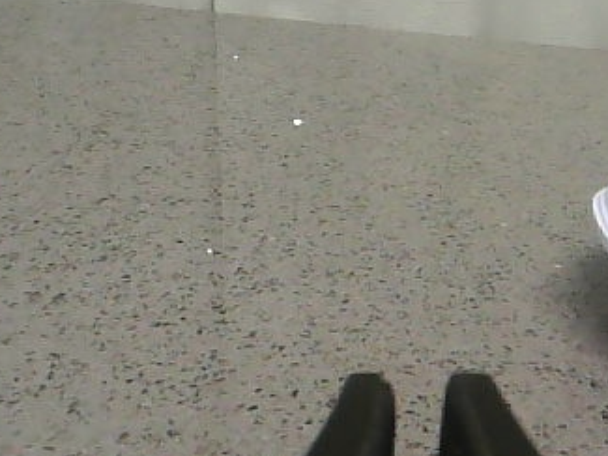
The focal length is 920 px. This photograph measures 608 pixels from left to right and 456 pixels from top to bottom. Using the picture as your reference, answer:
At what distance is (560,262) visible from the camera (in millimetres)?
335

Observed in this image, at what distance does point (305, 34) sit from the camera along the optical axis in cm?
59.1

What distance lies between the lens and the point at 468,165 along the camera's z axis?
16.25 inches

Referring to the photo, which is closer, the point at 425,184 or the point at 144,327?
the point at 144,327

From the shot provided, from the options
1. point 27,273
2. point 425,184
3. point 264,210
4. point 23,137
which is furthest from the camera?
point 23,137

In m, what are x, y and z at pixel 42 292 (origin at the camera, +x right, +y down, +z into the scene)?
(-0.082, 0.020, 0.310)

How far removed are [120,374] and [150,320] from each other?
0.027m

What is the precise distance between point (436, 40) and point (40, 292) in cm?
36.5

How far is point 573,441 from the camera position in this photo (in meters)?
0.247

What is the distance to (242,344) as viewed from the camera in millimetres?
285

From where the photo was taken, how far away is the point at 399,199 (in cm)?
38.1

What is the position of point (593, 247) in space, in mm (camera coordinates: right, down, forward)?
(112, 8, 347)

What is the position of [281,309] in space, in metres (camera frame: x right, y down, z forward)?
(-0.007, 0.026, 0.302)

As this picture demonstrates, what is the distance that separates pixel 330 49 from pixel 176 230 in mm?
249

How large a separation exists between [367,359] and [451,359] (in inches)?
1.01

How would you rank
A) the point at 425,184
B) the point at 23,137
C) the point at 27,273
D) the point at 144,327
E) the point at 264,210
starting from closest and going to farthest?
the point at 144,327 → the point at 27,273 → the point at 264,210 → the point at 425,184 → the point at 23,137

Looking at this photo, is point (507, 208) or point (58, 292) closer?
point (58, 292)

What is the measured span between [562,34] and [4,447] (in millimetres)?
476

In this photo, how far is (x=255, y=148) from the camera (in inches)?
16.57

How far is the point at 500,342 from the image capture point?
0.287m

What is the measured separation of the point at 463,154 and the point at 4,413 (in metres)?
0.241

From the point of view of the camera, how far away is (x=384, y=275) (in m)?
0.323

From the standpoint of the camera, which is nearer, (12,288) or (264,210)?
(12,288)
